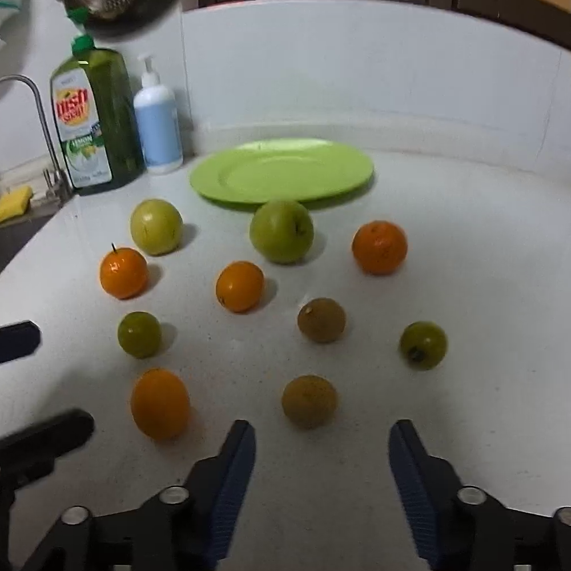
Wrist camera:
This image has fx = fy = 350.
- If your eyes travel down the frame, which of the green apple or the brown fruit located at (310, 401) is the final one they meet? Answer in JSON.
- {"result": "the brown fruit"}
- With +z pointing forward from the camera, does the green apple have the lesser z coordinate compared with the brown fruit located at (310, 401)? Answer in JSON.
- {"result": "no"}
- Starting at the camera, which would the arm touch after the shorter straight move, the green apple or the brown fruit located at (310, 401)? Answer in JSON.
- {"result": "the brown fruit"}
